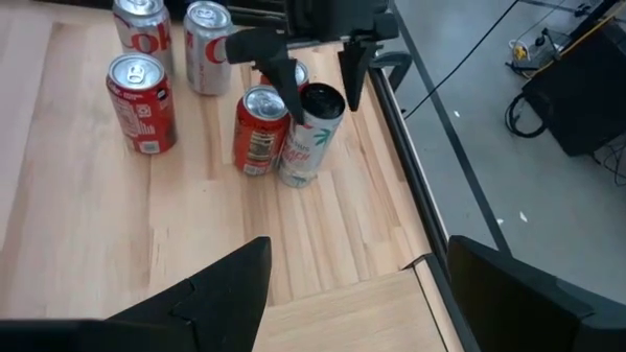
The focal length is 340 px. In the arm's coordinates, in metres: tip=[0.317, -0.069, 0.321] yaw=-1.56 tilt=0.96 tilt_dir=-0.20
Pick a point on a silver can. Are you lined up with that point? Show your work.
Silver can: pixel (309, 135)
Where the gripper would land, going straight down: (275, 340)
Gap right in the image ≈ 0.021 m
Gap up in the image ≈ 0.225 m
Image right, in the arm's axes = (cos(yaw), sin(yaw)) = (cos(-1.56), sin(-1.56)) = (0.011, -1.000)
Image up, in the arm's axes = (-sin(yaw), cos(yaw)) = (1.000, 0.011)
Move = gap right × image right + gap up × image up = 0.021 × (0.011, -1.000) + 0.225 × (1.000, 0.011) = (0.225, -0.019) m
New position = tip + move = (0.317, -0.069) + (0.225, -0.019) = (0.542, -0.088) m
Length of the move = √(0.225² + (-0.019)²) = 0.226 m
Lined up (within 0.02 m)? 0.226 ≥ 0.02, so no
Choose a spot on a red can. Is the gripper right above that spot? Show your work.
Red can: pixel (305, 72)
Where the gripper would land, going straight down: (275, 340)
Gap right in the image ≈ 0.011 m
Gap up in the image ≈ 0.334 m
Image right, in the arm's axes = (cos(yaw), sin(yaw)) = (cos(-1.56), sin(-1.56)) = (0.011, -1.000)
Image up, in the arm's axes = (-sin(yaw), cos(yaw)) = (1.000, 0.011)
Move = gap right × image right + gap up × image up = 0.011 × (0.011, -1.000) + 0.334 × (1.000, 0.011) = (0.334, -0.007) m
New position = tip + move = (0.317, -0.069) + (0.334, -0.007) = (0.651, -0.076) m
Length of the move = √(0.334² + (-0.007)²) = 0.334 m
Lined up (within 0.02 m)? 0.334 ≥ 0.02, so no
